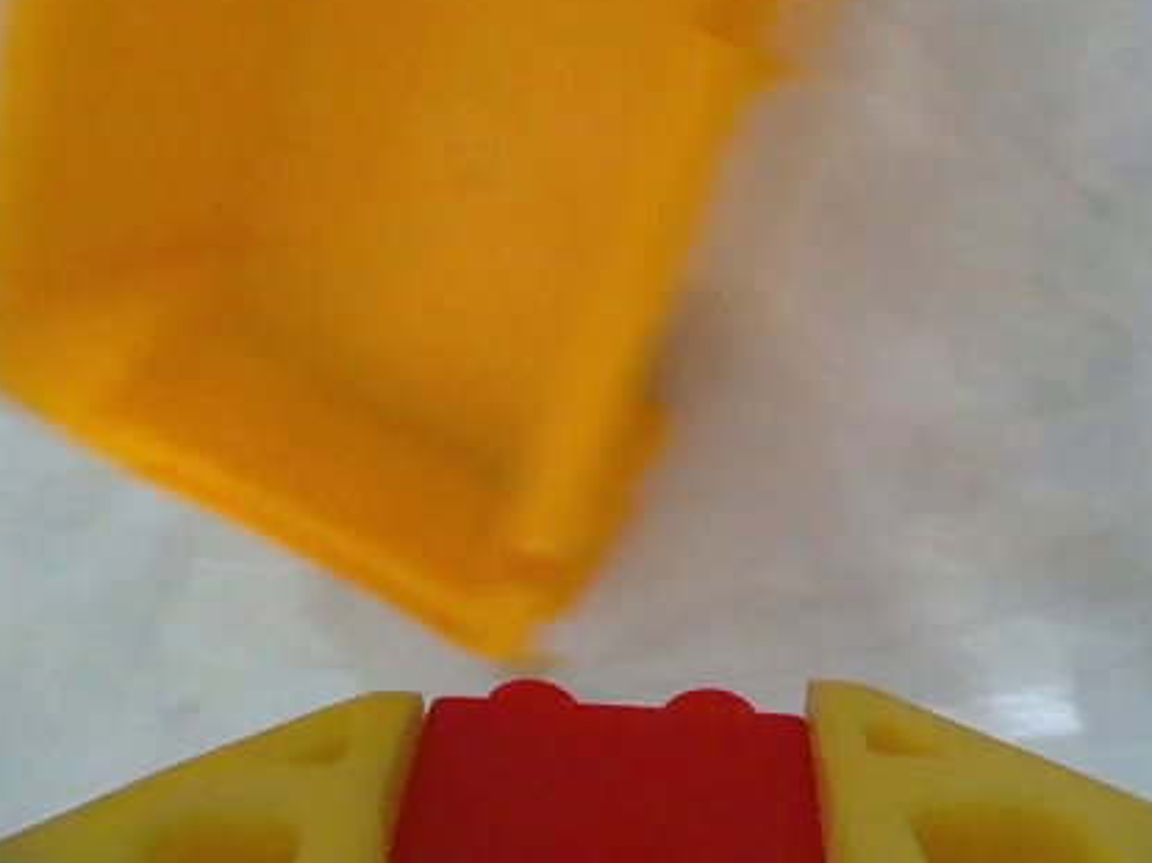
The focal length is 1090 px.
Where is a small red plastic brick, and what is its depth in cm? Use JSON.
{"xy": [606, 850], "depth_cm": 7.0}
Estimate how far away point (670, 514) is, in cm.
24.5
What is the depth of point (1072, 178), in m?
0.20
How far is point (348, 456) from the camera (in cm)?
24.5
